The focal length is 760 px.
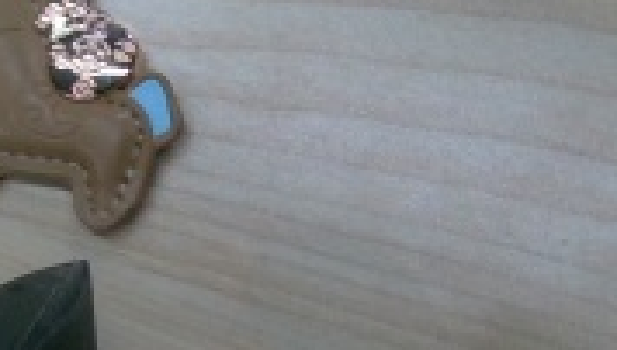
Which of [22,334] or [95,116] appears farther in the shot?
[95,116]

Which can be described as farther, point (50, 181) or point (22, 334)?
point (50, 181)

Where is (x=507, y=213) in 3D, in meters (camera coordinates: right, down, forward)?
(0.034, 0.007, 0.129)

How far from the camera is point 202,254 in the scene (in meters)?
0.128

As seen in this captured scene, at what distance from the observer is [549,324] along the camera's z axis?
4.93 inches

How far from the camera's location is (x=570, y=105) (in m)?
0.132

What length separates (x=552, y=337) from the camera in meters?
0.125

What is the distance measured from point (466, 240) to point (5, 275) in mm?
79

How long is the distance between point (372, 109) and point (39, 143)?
0.056m

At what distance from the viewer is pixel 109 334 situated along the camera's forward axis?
12.5 centimetres

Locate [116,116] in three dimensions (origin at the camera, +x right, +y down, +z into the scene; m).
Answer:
(-0.032, -0.009, 0.126)

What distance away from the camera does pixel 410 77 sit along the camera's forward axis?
13.3 centimetres

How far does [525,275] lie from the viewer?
0.416ft

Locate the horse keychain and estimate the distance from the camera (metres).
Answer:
[25,88], 0.127 metres

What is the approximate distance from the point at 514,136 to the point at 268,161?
0.139 feet

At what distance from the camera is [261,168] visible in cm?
13.0

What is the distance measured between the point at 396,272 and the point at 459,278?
11 mm
